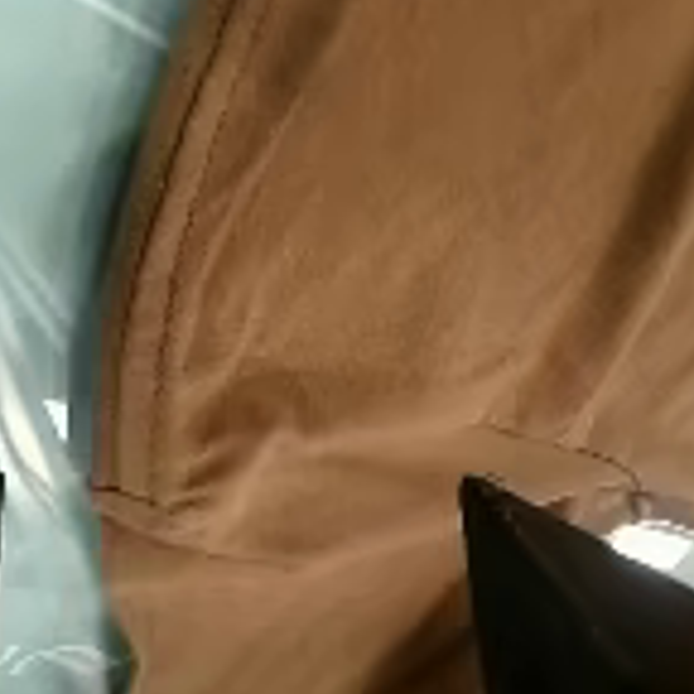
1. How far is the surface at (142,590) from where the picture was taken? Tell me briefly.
About 240 mm from the camera.
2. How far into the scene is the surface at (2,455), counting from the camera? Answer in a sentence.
I'd say 187 mm.
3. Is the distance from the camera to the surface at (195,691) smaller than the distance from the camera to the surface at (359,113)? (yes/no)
no
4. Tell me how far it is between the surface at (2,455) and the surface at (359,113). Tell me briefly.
Approximately 81 mm.
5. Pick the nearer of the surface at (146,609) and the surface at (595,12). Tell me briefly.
The surface at (595,12), I think.
